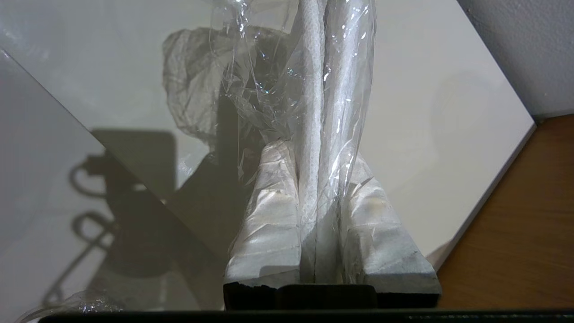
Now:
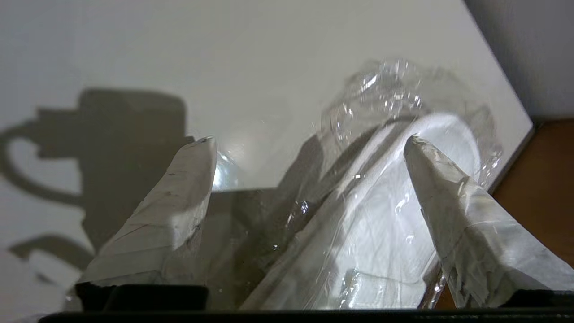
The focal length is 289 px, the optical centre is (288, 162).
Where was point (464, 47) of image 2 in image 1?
[470, 68]
